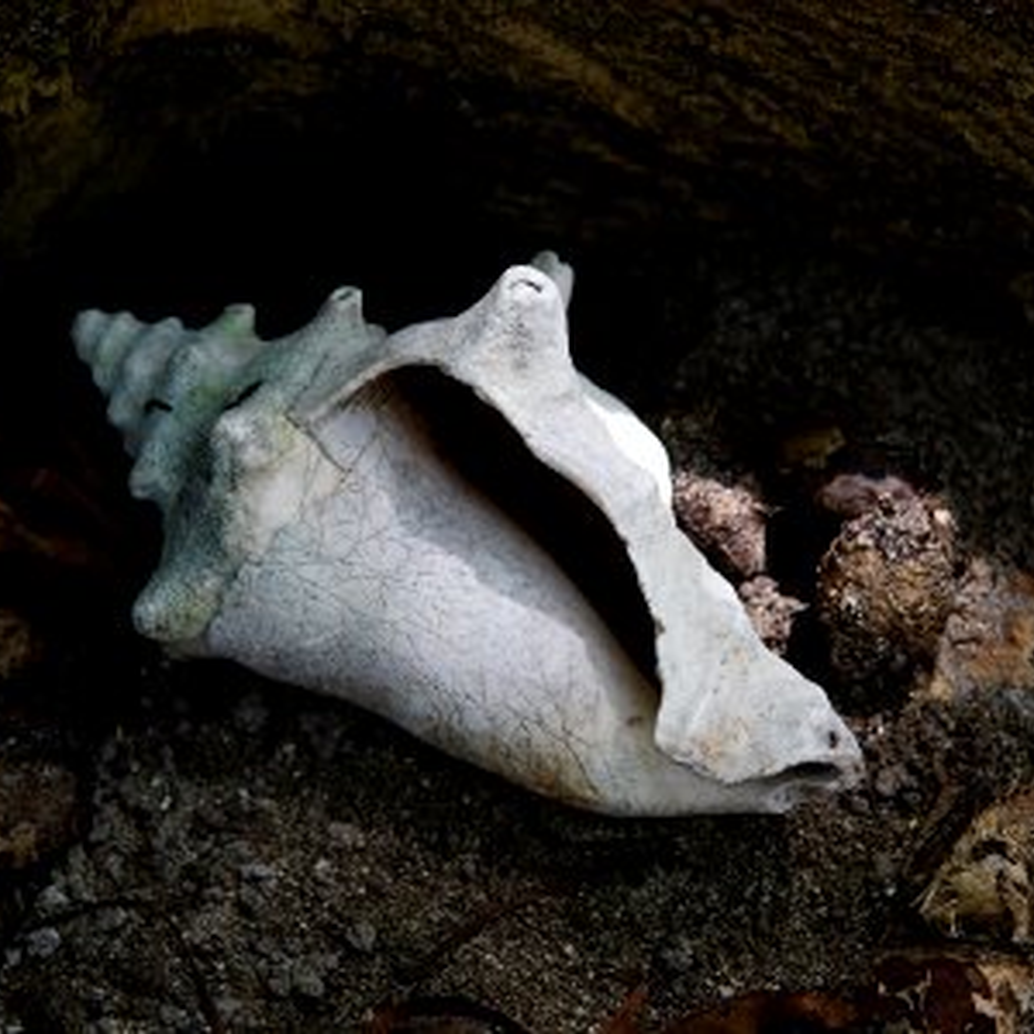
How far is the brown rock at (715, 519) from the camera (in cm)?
42.1
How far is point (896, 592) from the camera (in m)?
0.40
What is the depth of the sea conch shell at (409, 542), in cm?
39.0
